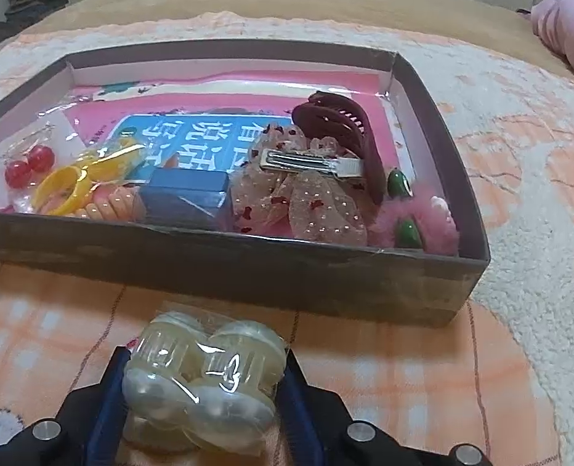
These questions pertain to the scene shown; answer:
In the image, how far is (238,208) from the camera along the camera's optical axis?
0.522ft

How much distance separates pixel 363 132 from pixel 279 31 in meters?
0.305

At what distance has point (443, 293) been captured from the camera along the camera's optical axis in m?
0.125

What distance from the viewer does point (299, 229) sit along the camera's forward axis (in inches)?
5.87

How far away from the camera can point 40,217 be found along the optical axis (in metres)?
0.121

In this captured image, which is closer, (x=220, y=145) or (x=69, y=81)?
(x=220, y=145)

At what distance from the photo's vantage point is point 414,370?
4.97 inches

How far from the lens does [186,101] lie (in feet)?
0.884

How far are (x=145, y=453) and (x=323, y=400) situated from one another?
0.059 m

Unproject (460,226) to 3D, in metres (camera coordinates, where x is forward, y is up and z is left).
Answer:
(0.142, 0.004, -0.071)

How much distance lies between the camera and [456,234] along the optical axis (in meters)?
0.140

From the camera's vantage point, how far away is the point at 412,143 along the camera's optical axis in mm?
226

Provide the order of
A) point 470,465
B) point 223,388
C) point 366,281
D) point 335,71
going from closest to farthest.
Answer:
point 470,465 → point 223,388 → point 366,281 → point 335,71

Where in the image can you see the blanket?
[545, 365]

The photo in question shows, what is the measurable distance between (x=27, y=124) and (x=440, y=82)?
14.46 inches

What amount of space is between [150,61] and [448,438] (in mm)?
337

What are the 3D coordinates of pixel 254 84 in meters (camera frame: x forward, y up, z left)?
(0.292, 0.121, 0.022)
